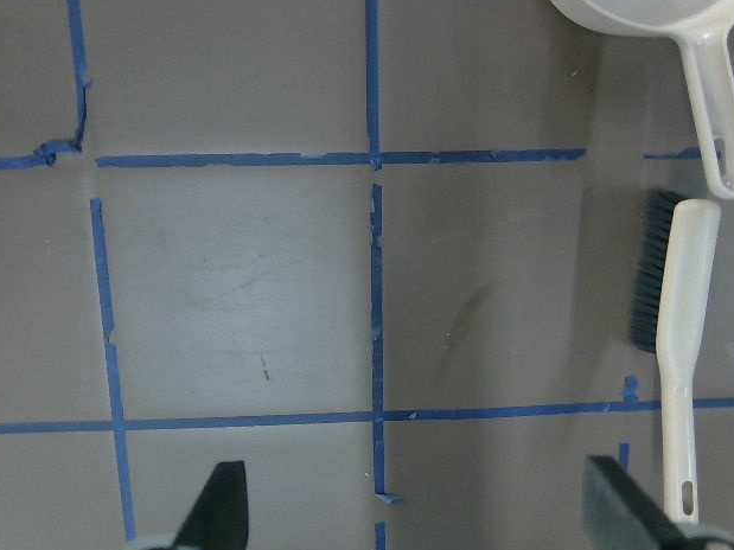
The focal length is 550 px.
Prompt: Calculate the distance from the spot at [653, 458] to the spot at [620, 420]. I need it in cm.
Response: 5.6 centimetres

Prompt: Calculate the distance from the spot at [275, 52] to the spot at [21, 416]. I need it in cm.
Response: 39.8 centimetres

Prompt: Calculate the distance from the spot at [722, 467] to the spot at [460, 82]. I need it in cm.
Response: 45.7 centimetres

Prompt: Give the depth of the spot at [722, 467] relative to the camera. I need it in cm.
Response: 54.5 centimetres

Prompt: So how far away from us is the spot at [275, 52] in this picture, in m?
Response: 0.452 metres

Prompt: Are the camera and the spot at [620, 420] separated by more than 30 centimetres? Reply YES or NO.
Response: YES

